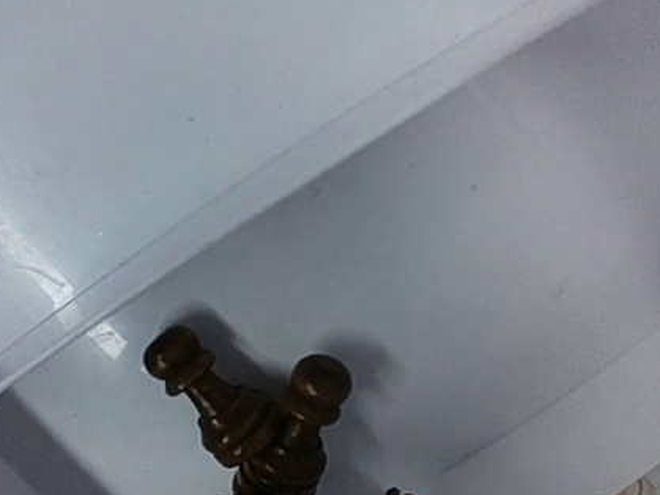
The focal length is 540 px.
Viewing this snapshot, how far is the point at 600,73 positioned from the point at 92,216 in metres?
0.10

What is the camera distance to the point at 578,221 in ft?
0.34

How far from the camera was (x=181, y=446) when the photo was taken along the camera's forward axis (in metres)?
0.11

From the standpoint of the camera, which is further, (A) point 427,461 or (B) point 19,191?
(A) point 427,461

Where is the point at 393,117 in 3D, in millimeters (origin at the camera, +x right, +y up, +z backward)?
(11, 23, -94)

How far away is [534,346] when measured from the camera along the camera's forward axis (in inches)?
4.31

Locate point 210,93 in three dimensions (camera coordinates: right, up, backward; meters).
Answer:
(-0.021, 0.027, -0.090)

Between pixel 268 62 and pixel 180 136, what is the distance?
0.02 meters

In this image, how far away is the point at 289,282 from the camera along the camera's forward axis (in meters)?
0.10

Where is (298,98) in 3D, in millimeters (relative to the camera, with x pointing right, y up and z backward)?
(-5, 26, -92)

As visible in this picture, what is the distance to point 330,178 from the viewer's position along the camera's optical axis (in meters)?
0.10

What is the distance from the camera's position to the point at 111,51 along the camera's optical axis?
0.09 metres

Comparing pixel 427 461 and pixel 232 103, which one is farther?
pixel 427 461

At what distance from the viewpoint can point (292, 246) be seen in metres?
0.10

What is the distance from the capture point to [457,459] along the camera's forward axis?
115mm

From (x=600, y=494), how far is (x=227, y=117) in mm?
101

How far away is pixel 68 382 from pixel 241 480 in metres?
0.04

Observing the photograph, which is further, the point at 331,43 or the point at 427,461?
the point at 427,461

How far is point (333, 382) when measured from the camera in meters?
0.10

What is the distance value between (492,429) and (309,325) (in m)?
0.05
